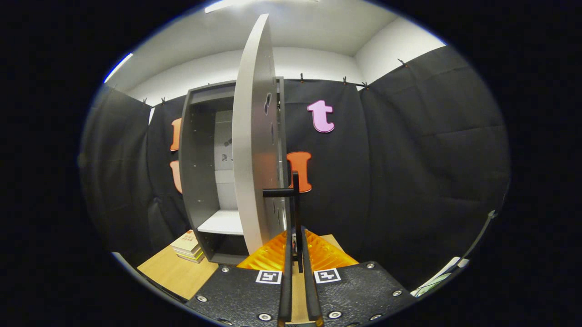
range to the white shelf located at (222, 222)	50.3 centimeters
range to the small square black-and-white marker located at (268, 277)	6.0 centimeters
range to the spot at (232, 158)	67.6 centimeters
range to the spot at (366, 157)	101.4 centimeters
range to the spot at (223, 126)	67.4 centimeters
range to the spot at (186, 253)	45.0 centimeters
